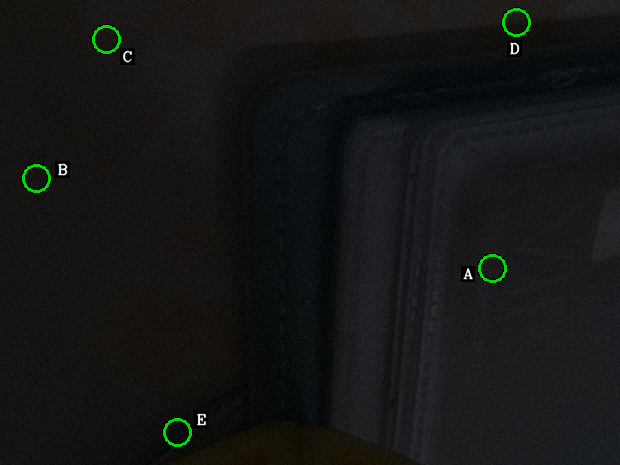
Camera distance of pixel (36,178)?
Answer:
Roughly 68 mm.
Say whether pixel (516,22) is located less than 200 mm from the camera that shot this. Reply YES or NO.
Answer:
YES.
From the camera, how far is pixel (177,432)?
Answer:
Roughly 90 mm.
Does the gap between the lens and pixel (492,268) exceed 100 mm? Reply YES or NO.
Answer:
NO.
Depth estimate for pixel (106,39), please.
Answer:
Roughly 66 mm.
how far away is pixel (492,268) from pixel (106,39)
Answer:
Roughly 52 mm.
